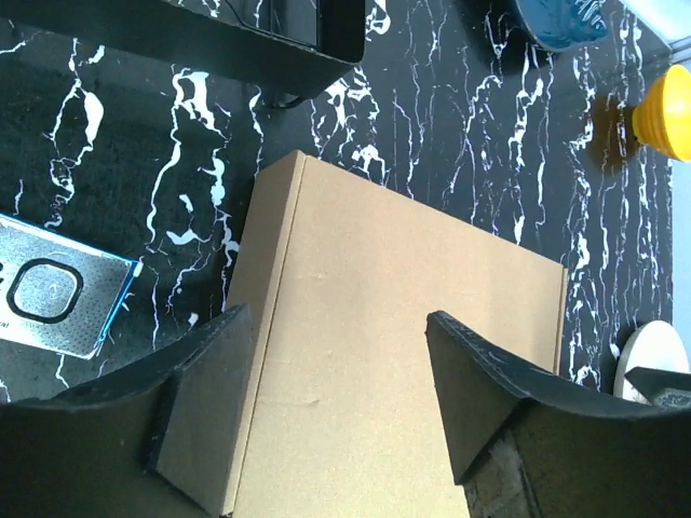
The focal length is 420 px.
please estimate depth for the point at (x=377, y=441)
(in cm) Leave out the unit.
23.8

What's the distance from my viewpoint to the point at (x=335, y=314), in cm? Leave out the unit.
22.7

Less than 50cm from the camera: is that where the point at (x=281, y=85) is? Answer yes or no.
Yes

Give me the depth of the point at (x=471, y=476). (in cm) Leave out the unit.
10.1

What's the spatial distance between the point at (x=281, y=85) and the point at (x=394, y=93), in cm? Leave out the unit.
12.6

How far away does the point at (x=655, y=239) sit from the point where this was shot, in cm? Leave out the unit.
60.1

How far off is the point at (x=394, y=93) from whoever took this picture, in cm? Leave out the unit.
33.8

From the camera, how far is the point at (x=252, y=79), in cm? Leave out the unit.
23.6

